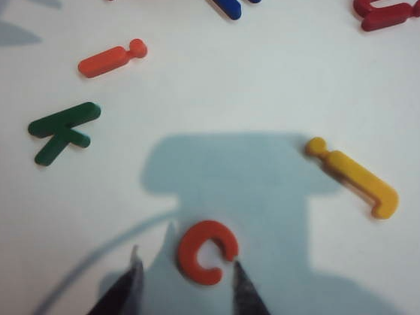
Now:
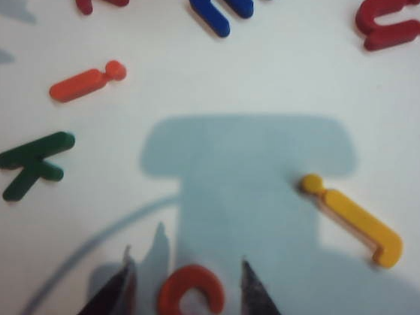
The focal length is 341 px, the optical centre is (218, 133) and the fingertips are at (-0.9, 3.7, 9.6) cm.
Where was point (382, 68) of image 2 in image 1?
[378, 46]
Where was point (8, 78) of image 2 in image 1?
[37, 56]
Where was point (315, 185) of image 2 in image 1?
[320, 148]
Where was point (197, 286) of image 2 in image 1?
[213, 238]
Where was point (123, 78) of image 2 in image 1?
[144, 56]
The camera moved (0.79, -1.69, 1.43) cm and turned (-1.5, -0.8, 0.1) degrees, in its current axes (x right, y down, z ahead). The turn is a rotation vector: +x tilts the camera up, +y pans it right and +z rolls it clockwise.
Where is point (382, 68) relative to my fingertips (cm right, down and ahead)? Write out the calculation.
In image 1: (378, 46)
Lens distortion: small
Corrected for the turn = (378, 46) rotated by (1.5, 0.8, -0.1) degrees = (385, 36)
Parallax in y = 36 - 68 = -32 px
Pixels from centre = 36 - 133 = -97 px
Depth = (focal length * move down - pixels from centre * move ahead) / parallax = (341 * (-1.69) - (-97) * 1.43) / (-32) = (-576.29 - (-138.71)) / (-32) = -437.58 / (-32) = 13.7 cm
Right of the camera = (x - centre x) * depth / focal length = (382 - 218) * 13.7 / 341 = 6.6 cm
Down from the camera = (y - centre y) * depth / focal length = (68 - 133) * 13.7 / 341 = -2.6 cm
From the fingertips = (right, down, depth) - fingertips = (6.6, -2.6, 13.7) - (-0.9, 3.7, 9.6) = (7.5, -6.3, 4.1) cm
Would the fingertips close on that exact spot? no
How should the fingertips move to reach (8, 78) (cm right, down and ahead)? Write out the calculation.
In image 1: (37, 56)
Lens distortion: small
Corrected for the turn = (37, 56) rotated by (1.5, 0.8, -0.1) degrees = (42, 47)
Parallax in x = 42 - 8 = 34 px
Pixels from centre = 42 - 218 = -176 px
Depth = (focal length * move right - pixels from centre * move ahead) / parallax = (341 * 0.79 - (-176) * 1.43) / 34 = (269.39 - (-251.68)) / 34 = 521.07 / 34 = 15.3 cm
Right of the camera = (x - centre x) * depth / focal length = (8 - 218) * 15.3 / 341 = -9.4 cm
Down from the camera = (y - centre y) * depth / focal length = (78 - 133) * 15.3 / 341 = -2.5 cm
From the fingertips = (right, down, depth) - fingertips = (-9.4, -2.5, 15.3) - (-0.9, 3.7, 9.6) = (-8.5, -6.2, 5.7) cm
Would the fingertips close on that exact spot? no
